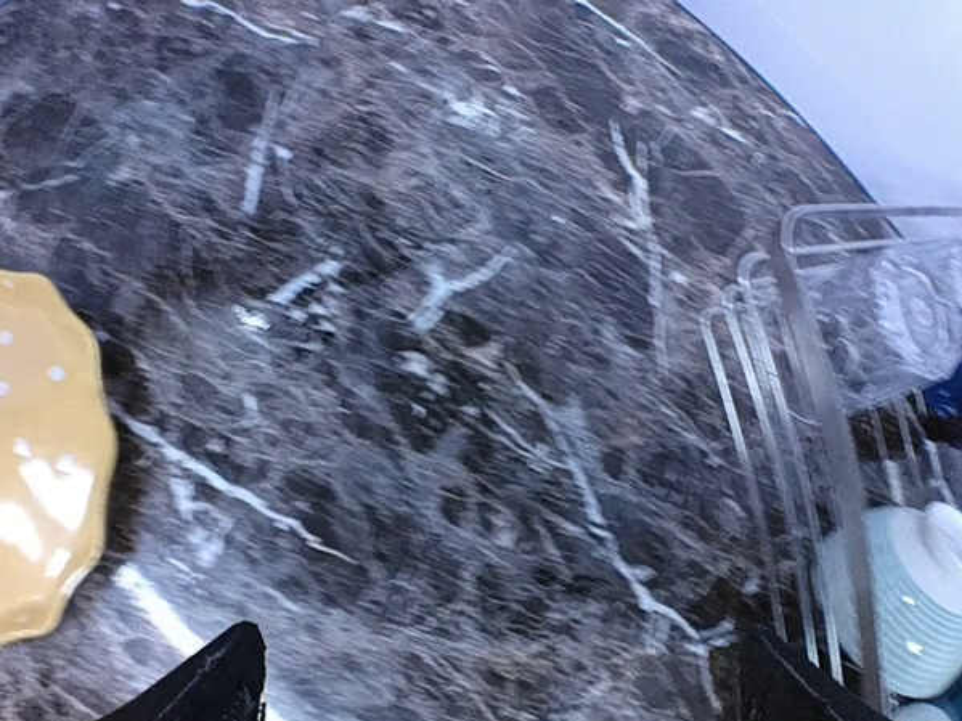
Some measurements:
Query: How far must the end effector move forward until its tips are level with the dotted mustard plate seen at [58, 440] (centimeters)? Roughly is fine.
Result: Looks like 10 centimeters.
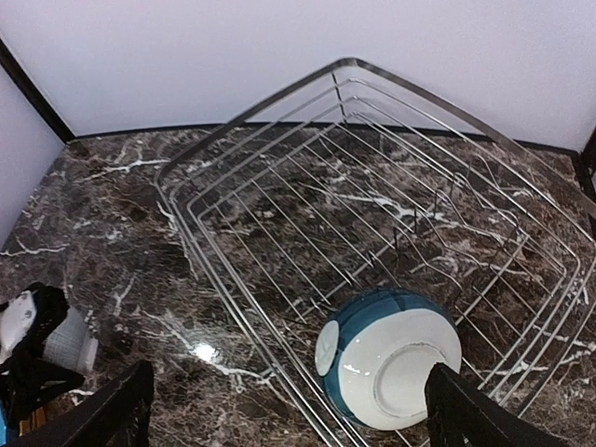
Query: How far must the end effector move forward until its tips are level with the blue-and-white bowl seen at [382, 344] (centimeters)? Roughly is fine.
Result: Looks like 7 centimeters.
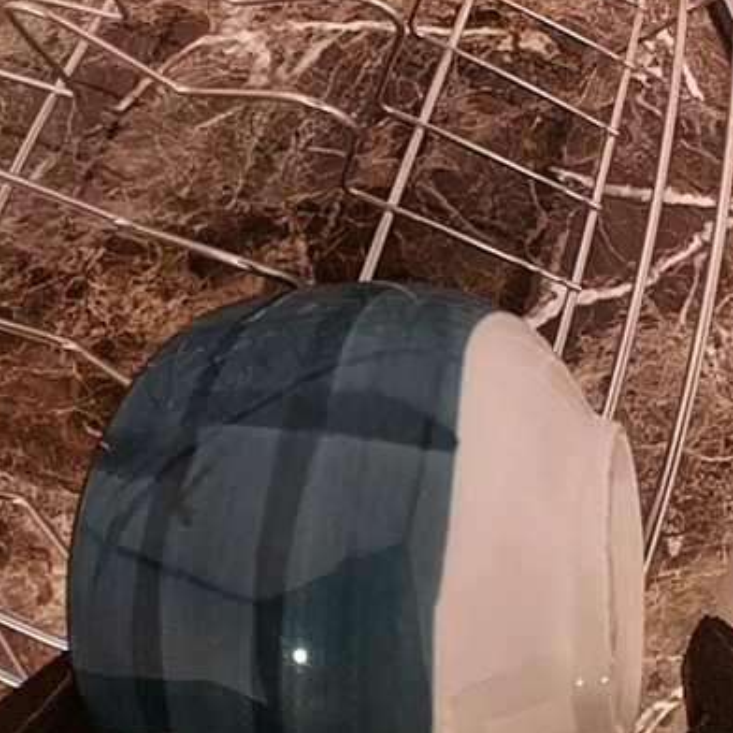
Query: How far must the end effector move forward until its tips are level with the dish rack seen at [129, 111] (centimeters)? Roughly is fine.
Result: Looks like 14 centimeters.
